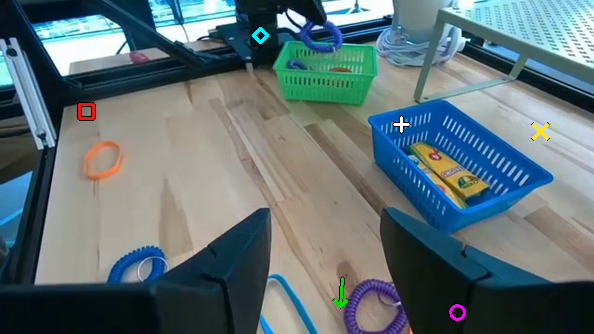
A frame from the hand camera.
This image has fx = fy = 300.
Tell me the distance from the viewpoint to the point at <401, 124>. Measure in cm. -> 36.5 cm
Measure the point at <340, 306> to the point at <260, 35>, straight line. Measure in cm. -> 48.2 cm
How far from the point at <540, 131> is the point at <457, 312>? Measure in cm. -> 47.6 cm
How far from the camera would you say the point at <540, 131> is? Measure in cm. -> 42.2 cm
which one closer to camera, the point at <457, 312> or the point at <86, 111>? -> The point at <457, 312>
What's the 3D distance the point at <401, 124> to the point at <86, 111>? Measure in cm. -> 46.7 cm
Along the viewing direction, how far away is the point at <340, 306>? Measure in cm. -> 24.6 cm
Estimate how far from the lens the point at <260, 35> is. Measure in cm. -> 55.2 cm
